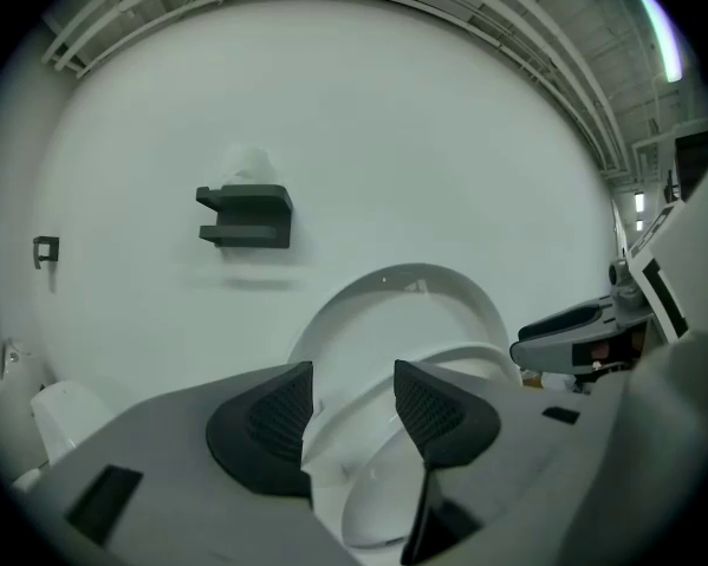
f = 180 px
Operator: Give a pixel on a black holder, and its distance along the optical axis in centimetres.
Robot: (245, 213), 32.5 centimeters
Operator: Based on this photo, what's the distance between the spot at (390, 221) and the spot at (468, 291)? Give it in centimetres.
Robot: 24.1 centimeters.
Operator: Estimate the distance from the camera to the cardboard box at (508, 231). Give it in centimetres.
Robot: No cardboard box visible.
